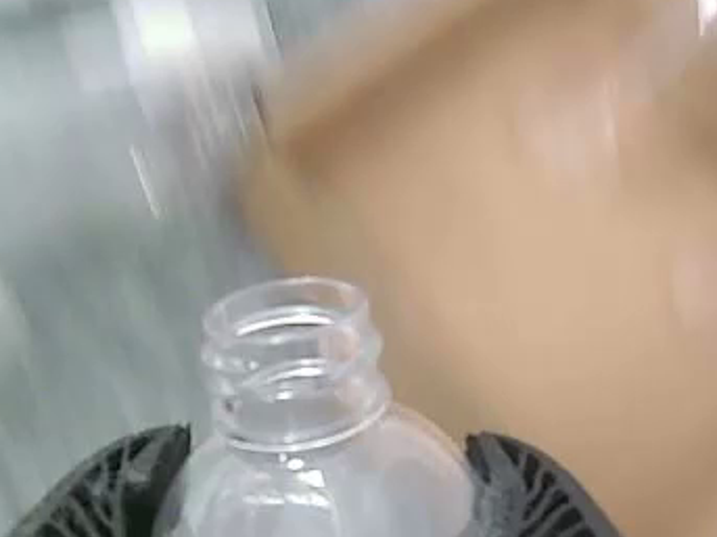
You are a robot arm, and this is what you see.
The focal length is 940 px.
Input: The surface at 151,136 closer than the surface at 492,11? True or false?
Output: True.
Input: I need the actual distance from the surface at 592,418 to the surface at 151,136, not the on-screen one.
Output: 15.7 cm.
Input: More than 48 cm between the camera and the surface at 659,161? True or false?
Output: False.
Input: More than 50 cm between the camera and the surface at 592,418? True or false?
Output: False.
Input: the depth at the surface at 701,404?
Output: 30.0 cm.
